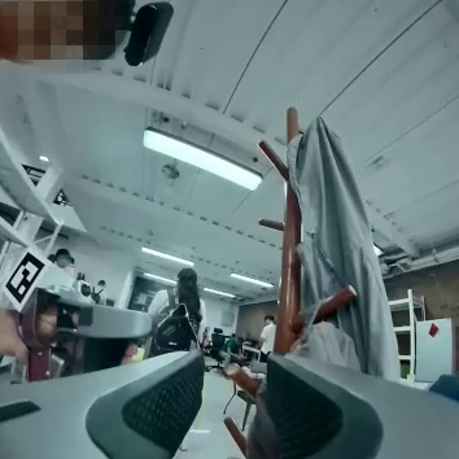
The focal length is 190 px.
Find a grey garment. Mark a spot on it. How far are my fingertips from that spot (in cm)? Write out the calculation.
Where the fingertips would meet: pixel (224, 341), depth ≈ 10.7 cm
Grey garment: pixel (337, 257), depth ≈ 24.8 cm
Ahead = object depth - fingertip depth = 24.8 - 10.7 = 14.1 cm
Right of the fingertips ≈ 14.3 cm
Down from the fingertips ≈ -4.3 cm
Total distance = √(ahead² + right² + down²) = √(14.1² + 14.3² + (-4.3)²) = 20.5 cm
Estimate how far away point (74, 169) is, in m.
2.363
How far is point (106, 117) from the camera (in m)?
1.630
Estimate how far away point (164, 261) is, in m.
4.648
